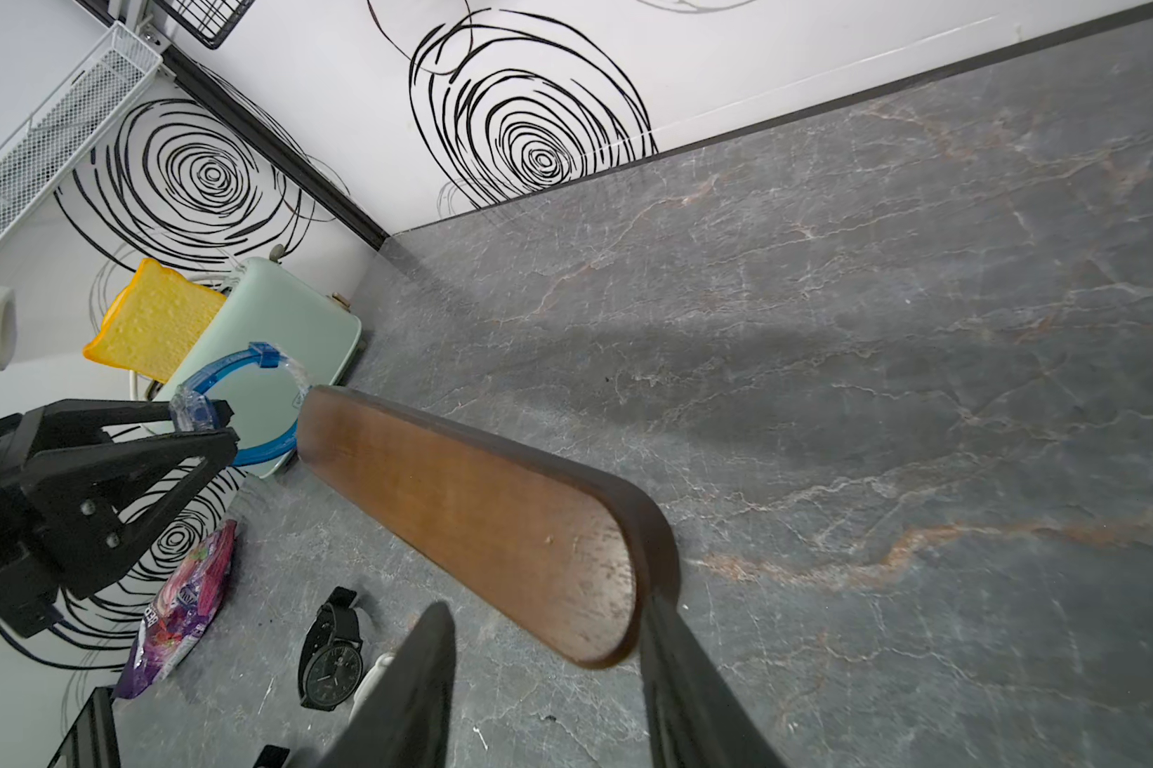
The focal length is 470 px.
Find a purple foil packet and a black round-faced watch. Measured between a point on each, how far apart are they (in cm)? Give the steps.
Purple foil packet: at (175, 618), depth ≈ 52.4 cm
Black round-faced watch: at (330, 656), depth ≈ 35.0 cm
Gap in the image plane ≈ 26.1 cm
Depth gap = 52.4 - 35.0 = 17.4 cm
Total distance = √(gap in the image plane² + depth gap²) = √(26.1² + 17.4²) = 31.4 cm
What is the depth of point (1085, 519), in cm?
17.9
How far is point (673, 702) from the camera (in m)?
0.074
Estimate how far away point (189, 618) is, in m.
0.526
